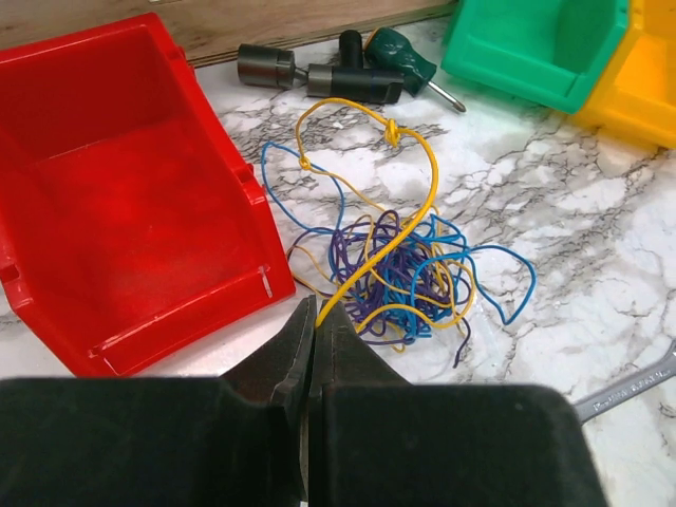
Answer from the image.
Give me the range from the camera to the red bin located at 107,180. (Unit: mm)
280 millimetres.
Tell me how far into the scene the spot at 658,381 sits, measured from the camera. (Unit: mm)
290 millimetres.
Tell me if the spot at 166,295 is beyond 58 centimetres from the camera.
No.
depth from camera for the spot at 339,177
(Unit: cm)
31.1 centimetres.
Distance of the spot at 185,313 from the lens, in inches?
8.6 inches.
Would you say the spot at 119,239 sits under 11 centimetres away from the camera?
No.
